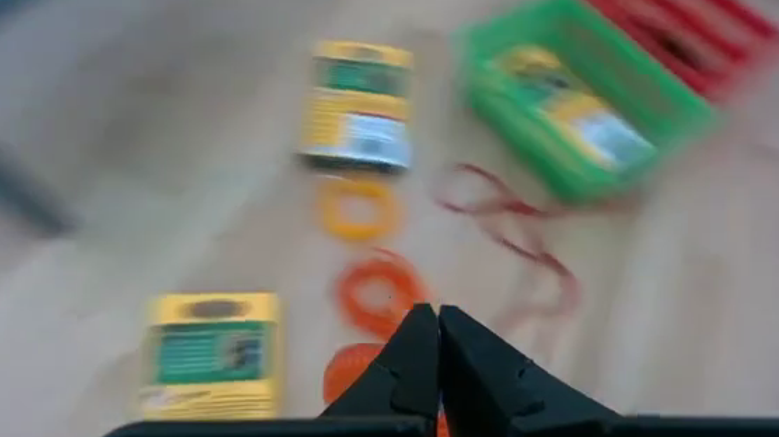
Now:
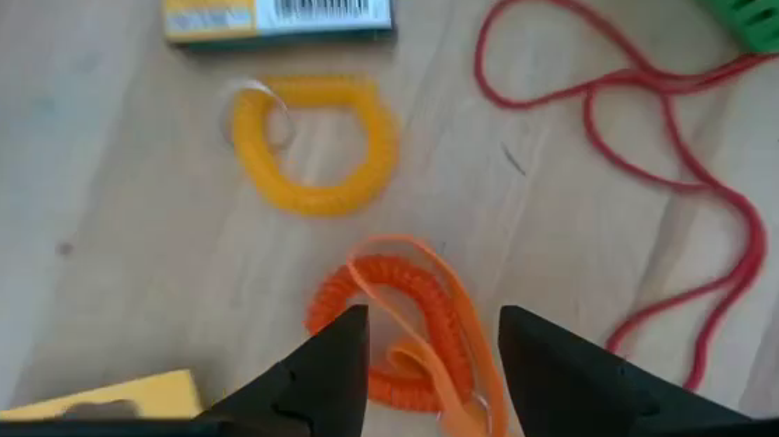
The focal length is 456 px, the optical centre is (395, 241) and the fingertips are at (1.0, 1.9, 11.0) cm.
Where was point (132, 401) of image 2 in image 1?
[242, 301]
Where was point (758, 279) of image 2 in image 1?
[573, 308]
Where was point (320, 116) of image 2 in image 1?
[360, 199]
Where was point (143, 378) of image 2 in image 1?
[251, 292]
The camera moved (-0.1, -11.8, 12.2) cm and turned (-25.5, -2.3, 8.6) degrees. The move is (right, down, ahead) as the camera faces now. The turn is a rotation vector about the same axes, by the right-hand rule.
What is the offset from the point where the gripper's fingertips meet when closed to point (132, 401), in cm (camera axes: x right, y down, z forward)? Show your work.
Same point in image 1: (242, 301)
Lens distortion: small
Corrected for the turn = (242, 301) rotated by (25.5, 2.3, -8.6) degrees = (253, 116)
Disparity in y = 116 - 401 = -285 px
Pixels from centre = 116 - 241 = -125 px
Depth = (focal length · move down - pixels from centre · move ahead) / disparity = (456 · (-11.8) - (-125) · 12.2) / (-285) = (-5380.8 - (-1525)) / (-285) = -3855.8 / (-285) = 13.5 cm
Right of the camera = (x - centre x) · depth / focal length = (132 - 395) · 13.5 / 456 = -7.8 cm
Down from the camera = (y - centre y) · depth / focal length = (401 - 241) · 13.5 / 456 = 4.7 cm
Offset = (right, down, depth) - fingertips = (-7.8, 4.7, 13.5) - (1.0, 1.9, 11.0) = (-8.8, 2.8, 2.5) cm
Between the fingers? no
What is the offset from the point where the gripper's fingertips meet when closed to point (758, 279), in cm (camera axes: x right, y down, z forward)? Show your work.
Same point in image 1: (573, 308)
Lens distortion: small
Corrected for the turn = (573, 308) rotated by (25.5, 2.3, -8.6) degrees = (597, 69)
Disparity in y = 69 - 279 = -210 px
Pixels from centre = 69 - 241 = -172 px
Depth = (focal length · move down - pixels from centre · move ahead) / disparity = (456 · (-11.8) - (-172) · 12.2) / (-210) = (-5380.8 - (-2098.4)) / (-210) = -3282.4 / (-210) = 15.6 cm
Right of the camera ≈ 12.6 cm
Down from the camera ≈ 1.3 cm
Offset = (right, down, depth) - fingertips = (12.6, 1.3, 15.6) - (1.0, 1.9, 11.0) = (11.6, -0.6, 4.6) cm
Between the fingers? no
